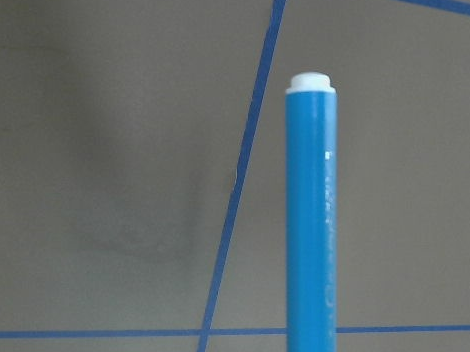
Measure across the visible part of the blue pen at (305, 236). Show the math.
Real size: about 1.5 cm
Endpoints: (287, 236), (335, 236)
Size in the image = 335 - 287 = 48 px
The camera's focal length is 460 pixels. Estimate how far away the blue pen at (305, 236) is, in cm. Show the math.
Depth = focal length * real size / size in the image = 460 * 1.5 / 48 = 14.4 cm
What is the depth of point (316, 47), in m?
0.38
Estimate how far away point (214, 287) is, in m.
0.49
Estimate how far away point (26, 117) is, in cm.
36.5
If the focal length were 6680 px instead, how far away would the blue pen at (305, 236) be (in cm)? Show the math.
Depth = focal length * real size / size in the image = 6680 * 1.5 / 48 = 208.8 cm
